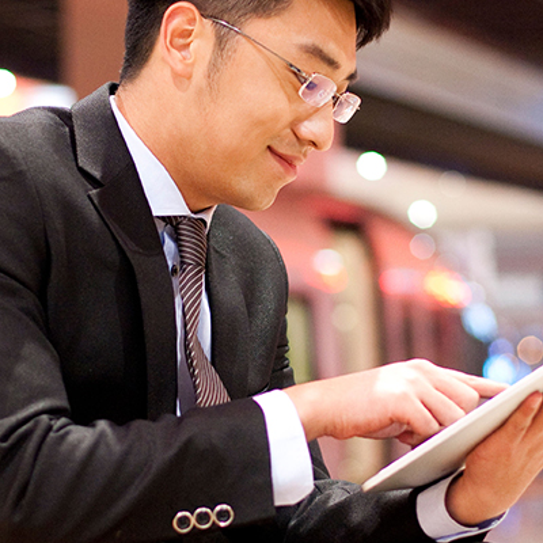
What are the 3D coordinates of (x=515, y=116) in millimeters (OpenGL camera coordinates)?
(3283, 2091, -20630)

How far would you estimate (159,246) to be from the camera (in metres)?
1.88

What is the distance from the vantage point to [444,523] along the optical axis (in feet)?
6.18

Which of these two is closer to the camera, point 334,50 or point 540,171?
point 334,50

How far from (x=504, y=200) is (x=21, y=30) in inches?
726

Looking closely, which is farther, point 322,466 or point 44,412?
point 322,466

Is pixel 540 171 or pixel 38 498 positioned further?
pixel 540 171

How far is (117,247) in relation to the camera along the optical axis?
1850 millimetres

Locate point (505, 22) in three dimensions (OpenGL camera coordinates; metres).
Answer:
(2.22, 2.36, -14.56)

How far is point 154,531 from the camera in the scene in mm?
1641

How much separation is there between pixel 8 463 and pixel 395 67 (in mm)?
16134

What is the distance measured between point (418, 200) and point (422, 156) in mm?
8687

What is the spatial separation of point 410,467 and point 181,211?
459mm

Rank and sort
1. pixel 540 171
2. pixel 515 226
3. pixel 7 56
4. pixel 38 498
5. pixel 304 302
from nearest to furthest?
pixel 38 498 → pixel 304 302 → pixel 7 56 → pixel 540 171 → pixel 515 226

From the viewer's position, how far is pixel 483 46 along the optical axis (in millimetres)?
15562

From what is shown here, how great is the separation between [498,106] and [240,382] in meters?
18.2

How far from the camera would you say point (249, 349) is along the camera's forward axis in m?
2.09

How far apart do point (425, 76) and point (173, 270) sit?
16303mm

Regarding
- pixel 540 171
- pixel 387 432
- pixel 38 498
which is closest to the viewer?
pixel 38 498

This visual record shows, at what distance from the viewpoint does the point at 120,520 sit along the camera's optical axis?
162 cm

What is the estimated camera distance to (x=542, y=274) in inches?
1850

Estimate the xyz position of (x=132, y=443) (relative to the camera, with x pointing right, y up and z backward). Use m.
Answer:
(-0.15, -0.18, -1.63)

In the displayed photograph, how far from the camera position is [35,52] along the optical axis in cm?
1684
